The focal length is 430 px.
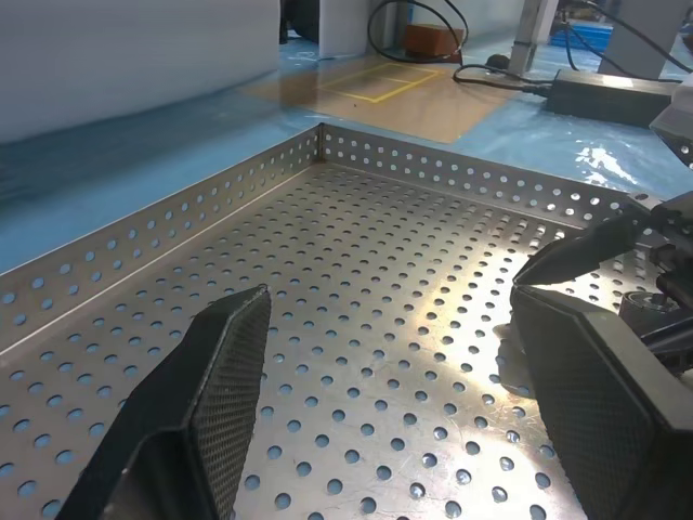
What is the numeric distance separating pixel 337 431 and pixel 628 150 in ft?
1.691

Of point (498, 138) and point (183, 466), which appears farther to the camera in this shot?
point (498, 138)

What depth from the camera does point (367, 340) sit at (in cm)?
23.6

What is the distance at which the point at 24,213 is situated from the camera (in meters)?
0.322

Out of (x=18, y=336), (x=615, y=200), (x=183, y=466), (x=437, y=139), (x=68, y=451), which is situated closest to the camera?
(x=183, y=466)

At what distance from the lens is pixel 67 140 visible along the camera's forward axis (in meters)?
0.445

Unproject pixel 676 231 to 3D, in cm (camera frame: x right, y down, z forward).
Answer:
(16.1, -1.5, 20.9)

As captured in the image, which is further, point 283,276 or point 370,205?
point 370,205

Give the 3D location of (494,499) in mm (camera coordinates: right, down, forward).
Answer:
(57, 94, 168)

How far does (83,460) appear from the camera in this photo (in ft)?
0.567

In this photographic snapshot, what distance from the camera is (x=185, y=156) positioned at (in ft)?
1.411

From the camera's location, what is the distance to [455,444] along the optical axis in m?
0.187

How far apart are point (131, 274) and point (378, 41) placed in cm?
85.4

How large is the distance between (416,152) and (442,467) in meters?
0.288

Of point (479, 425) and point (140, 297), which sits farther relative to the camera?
point (140, 297)

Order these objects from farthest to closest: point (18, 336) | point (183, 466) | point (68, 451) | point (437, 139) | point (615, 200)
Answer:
point (437, 139) > point (615, 200) > point (18, 336) > point (68, 451) > point (183, 466)

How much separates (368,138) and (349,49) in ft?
1.962

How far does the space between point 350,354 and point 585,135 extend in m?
0.494

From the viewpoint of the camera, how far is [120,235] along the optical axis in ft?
0.847

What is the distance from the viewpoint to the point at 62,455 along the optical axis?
176 millimetres

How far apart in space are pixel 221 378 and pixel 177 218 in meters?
0.247

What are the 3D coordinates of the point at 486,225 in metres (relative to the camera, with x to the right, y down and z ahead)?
(0.112, -0.030, 0.350)

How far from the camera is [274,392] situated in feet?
0.671
